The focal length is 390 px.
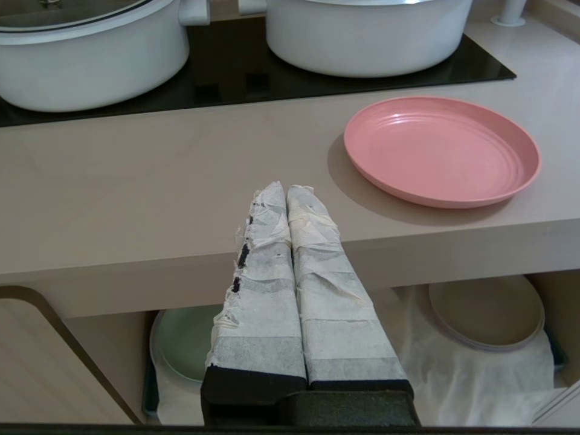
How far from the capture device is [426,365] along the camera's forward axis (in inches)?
29.06

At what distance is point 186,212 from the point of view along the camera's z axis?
403 mm

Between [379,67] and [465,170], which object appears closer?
[465,170]

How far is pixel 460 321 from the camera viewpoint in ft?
2.543

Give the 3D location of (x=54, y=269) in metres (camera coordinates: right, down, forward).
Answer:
(-0.224, 0.050, 0.353)

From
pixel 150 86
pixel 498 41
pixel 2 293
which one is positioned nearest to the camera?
pixel 2 293

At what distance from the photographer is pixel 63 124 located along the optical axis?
1.731 ft

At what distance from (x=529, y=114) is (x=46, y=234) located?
0.599m

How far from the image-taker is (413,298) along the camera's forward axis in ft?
2.656

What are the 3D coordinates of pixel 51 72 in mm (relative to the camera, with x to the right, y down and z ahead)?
(-317, -193, 494)

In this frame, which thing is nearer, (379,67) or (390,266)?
(390,266)

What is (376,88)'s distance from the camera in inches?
23.16

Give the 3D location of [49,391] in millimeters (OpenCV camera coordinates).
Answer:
(-329, 239, 502)

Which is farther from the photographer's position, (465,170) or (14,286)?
(465,170)

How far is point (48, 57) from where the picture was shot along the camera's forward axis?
47.9 cm

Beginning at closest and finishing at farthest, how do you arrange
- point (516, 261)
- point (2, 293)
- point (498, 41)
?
point (2, 293)
point (516, 261)
point (498, 41)

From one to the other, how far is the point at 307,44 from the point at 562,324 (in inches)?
27.02

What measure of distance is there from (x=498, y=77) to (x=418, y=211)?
0.332 m

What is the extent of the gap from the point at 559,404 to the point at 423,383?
0.318m

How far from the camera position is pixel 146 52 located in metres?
0.536

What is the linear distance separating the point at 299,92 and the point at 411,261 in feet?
0.992

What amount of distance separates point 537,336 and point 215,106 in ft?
2.300

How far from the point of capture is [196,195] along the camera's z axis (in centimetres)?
42.2
